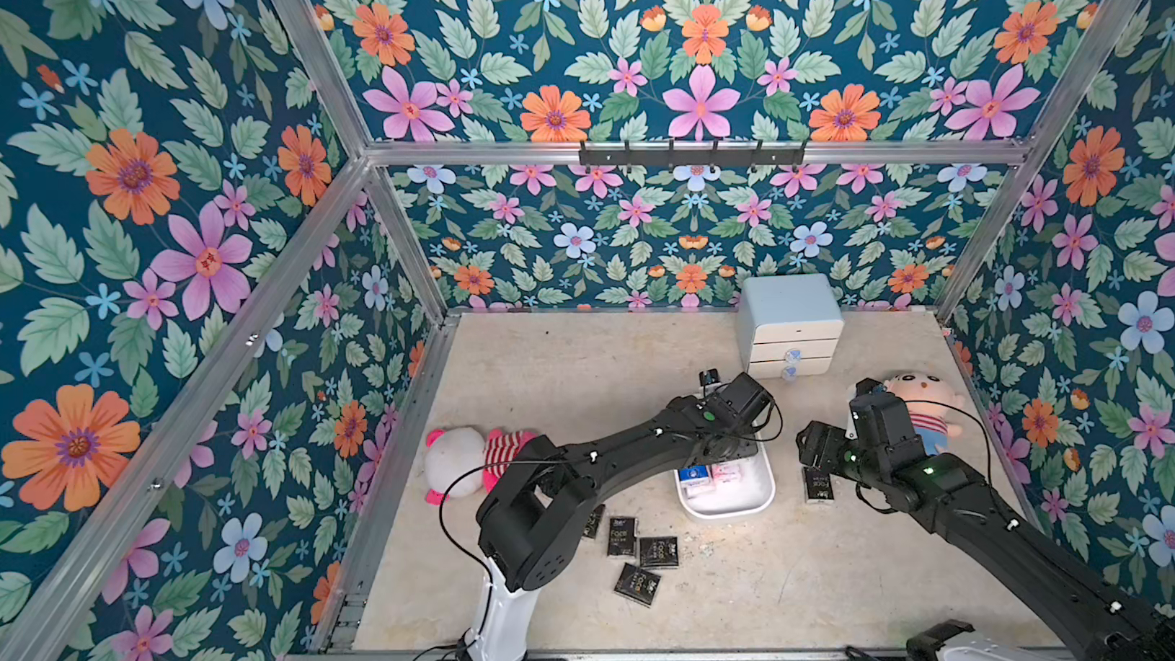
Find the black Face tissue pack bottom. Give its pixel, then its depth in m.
(635, 582), 0.825 m
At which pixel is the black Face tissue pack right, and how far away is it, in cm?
(662, 550), 85.6 cm
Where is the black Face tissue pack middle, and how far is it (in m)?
(621, 542), 0.867 m
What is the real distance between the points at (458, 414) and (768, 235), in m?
0.73
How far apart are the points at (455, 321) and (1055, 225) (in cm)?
120.8
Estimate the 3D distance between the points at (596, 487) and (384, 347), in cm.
75.8
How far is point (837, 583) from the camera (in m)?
0.85
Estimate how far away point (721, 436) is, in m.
0.66
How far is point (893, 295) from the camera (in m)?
1.25
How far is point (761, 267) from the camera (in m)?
1.18
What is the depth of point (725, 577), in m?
0.85
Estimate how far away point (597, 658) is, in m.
0.79
